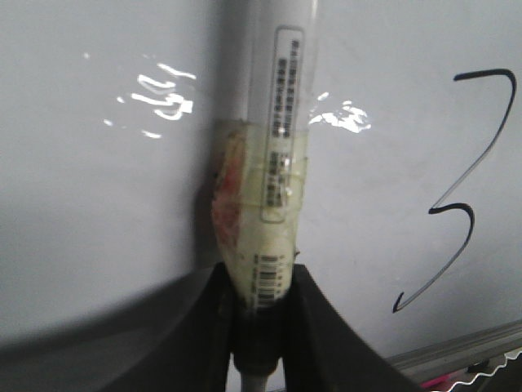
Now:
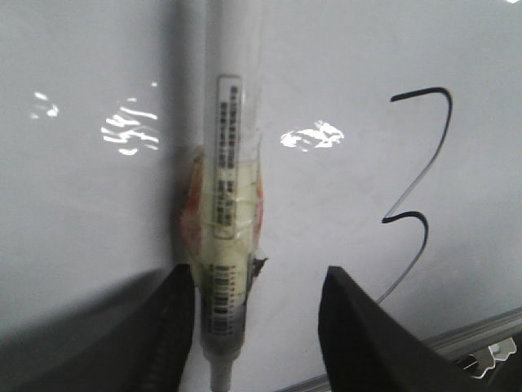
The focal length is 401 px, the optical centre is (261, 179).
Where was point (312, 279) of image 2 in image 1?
[350, 270]
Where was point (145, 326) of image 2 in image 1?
on the gripper
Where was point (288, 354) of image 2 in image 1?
hidden
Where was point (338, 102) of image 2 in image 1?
[398, 76]
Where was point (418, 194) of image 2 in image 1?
[469, 184]
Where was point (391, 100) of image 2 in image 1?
[455, 79]
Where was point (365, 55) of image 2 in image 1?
[433, 24]
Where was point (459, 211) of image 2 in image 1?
[508, 206]
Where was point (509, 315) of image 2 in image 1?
out of view
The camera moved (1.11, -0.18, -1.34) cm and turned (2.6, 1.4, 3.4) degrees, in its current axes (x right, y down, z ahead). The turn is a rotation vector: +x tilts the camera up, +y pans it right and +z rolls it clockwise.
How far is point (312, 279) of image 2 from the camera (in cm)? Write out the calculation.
Same point in image 1: (350, 270)
Lens distortion: small
Corrected for the turn = (350, 270) rotated by (-2.6, -1.4, -3.4) degrees = (347, 284)
Disparity in x = 347 - 312 = 35 px
Pixels from centre = 347 - 261 = 86 px
Depth = (focal length × move right - pixels from centre × move ahead) / disparity = (401 × 1.11 - 86 × (-1.34)) / 35 = (445.11 - (-115.24)) / 35 = 560.35 / 35 = 16.0 cm
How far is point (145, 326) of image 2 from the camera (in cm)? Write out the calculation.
Same point in image 1: it moves with the camera, so can't triangulate
Depth ≈ 8.0 cm
